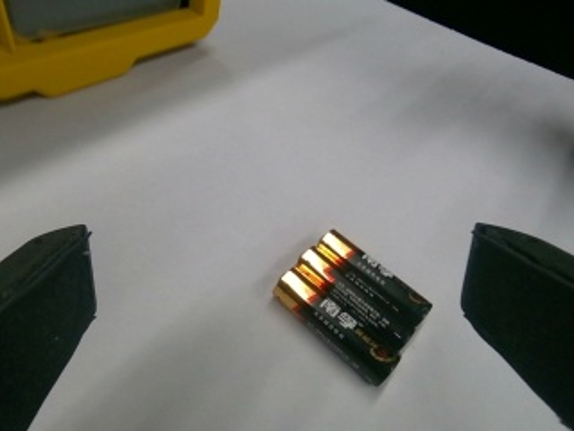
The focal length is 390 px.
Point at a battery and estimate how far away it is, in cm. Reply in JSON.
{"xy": [370, 358], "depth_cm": 13.5}
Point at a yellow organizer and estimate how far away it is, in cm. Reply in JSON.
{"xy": [47, 65], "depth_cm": 19.8}
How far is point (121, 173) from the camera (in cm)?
18.5
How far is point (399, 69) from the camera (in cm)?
30.5
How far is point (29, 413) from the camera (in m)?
0.067
